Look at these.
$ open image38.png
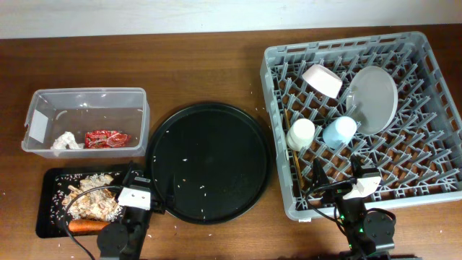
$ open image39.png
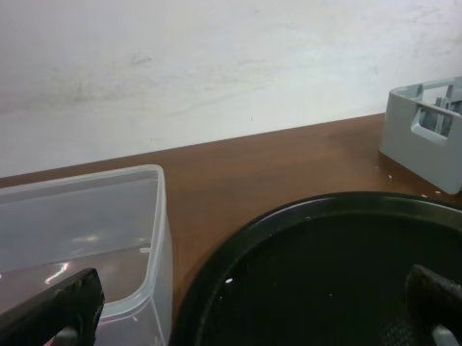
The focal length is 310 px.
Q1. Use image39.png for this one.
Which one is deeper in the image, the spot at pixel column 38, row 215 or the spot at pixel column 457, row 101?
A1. the spot at pixel column 457, row 101

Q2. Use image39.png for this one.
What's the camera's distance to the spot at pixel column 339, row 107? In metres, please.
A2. roughly 0.647 m

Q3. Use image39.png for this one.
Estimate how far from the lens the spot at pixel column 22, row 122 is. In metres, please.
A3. roughly 0.565 m

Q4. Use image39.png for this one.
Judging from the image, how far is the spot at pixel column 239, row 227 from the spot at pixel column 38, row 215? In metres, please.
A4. roughly 0.222 m

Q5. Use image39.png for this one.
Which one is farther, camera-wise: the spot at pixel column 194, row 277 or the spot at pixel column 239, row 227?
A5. the spot at pixel column 239, row 227

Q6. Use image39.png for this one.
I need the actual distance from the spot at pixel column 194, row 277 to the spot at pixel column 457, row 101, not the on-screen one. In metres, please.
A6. roughly 0.506 m

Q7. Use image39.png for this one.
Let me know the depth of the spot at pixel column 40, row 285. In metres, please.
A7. roughly 0.349 m

